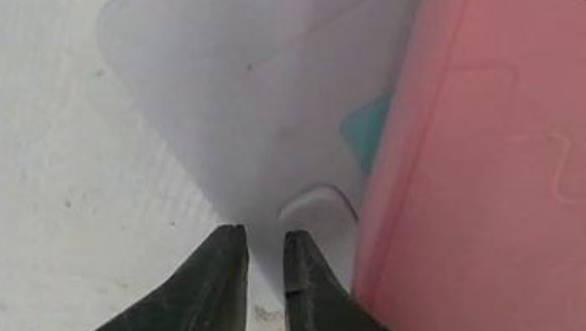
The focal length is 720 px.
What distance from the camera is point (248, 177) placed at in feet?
0.477

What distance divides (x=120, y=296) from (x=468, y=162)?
0.417 ft

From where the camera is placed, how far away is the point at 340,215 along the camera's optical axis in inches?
5.80

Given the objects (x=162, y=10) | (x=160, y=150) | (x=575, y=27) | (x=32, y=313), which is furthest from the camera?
(x=32, y=313)

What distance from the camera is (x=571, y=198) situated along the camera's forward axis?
0.096 m

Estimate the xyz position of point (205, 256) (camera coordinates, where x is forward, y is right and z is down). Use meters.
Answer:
(0.122, -0.015, 0.015)

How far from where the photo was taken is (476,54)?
3.53 inches

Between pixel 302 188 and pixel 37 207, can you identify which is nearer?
pixel 302 188

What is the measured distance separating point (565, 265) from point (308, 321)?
0.037m

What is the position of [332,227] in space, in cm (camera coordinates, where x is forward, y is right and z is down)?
(14.8, 0.8, 1.3)

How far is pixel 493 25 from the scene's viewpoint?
8.8 cm

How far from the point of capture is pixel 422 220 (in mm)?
101

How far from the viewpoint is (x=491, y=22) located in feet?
0.287

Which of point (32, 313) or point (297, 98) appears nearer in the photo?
point (297, 98)

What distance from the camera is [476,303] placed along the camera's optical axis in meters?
0.105

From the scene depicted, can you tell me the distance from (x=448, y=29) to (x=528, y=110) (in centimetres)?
1.5

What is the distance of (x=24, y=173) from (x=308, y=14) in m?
0.093

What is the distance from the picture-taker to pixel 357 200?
14.6cm

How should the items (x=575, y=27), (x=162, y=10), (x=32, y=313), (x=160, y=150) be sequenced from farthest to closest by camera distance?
1. (x=32, y=313)
2. (x=160, y=150)
3. (x=162, y=10)
4. (x=575, y=27)

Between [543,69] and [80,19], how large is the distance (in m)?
0.115

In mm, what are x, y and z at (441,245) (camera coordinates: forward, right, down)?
(102, 21, 11)

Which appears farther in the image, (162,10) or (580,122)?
(162,10)

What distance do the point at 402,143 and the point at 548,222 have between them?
0.073 ft
